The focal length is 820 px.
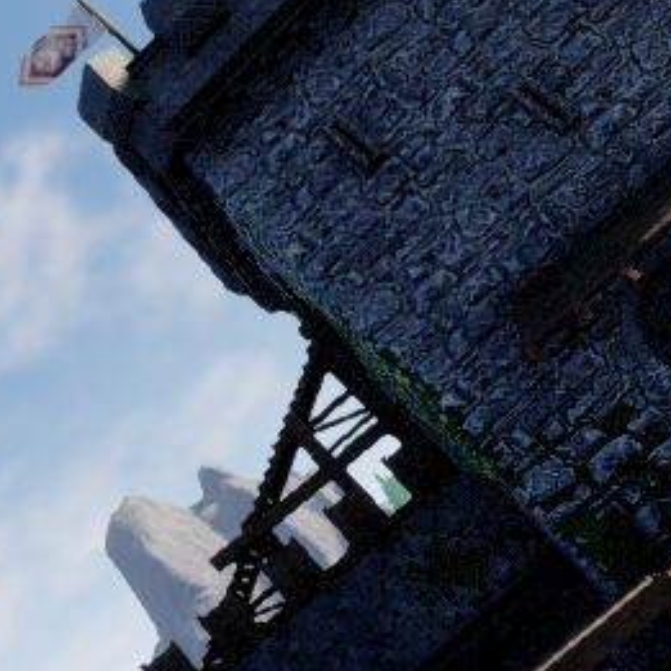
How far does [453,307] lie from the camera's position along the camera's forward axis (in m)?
18.1

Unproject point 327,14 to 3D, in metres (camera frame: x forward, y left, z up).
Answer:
(21.03, 0.38, 7.23)

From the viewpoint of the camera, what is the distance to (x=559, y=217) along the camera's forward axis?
1828 centimetres

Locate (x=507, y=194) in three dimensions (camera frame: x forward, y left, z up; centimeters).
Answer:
(1865, -342, 273)

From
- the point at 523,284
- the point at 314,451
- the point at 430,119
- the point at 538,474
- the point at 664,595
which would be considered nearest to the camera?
the point at 664,595

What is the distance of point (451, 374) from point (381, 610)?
17.8ft

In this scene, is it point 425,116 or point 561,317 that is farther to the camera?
point 425,116

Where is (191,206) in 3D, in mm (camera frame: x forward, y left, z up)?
(22981, 4021, 3337)

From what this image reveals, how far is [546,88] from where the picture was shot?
19141mm

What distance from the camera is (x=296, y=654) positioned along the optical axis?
17764 mm

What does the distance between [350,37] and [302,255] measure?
5279 mm

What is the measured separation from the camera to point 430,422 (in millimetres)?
18627

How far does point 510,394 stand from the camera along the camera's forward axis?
1724 cm

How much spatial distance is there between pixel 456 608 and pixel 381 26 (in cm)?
1318

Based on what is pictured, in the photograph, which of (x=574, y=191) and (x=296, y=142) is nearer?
(x=574, y=191)

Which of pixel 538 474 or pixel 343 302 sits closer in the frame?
pixel 538 474

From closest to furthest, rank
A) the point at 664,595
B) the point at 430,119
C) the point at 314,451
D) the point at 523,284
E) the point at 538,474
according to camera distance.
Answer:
the point at 664,595
the point at 538,474
the point at 523,284
the point at 430,119
the point at 314,451

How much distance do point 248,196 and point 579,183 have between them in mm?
7082

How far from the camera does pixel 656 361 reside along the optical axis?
55.2 feet

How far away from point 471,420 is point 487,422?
0.30 m

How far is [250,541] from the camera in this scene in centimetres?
2001

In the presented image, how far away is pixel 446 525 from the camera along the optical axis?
18526mm

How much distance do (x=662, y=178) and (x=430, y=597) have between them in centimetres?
958
